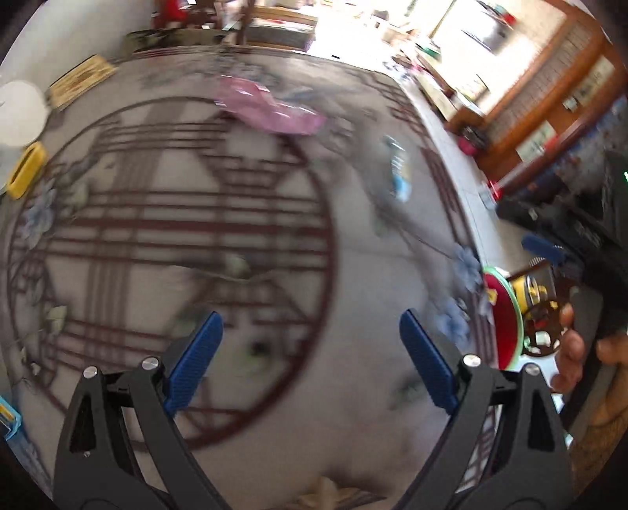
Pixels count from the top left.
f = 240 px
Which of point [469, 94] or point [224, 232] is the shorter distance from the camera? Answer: That's point [224, 232].
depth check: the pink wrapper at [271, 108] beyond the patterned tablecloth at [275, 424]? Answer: yes
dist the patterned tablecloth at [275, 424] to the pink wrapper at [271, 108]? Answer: Straight line: 318 millimetres.
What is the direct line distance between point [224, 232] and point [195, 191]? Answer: Close to 57 millimetres.
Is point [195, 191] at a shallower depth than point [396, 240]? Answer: yes
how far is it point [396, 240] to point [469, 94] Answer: Straight line: 2950 millimetres.
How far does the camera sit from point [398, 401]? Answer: The camera is 188 millimetres from point [398, 401].
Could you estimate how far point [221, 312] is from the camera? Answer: Point [221, 312] sits about 183 millimetres away.
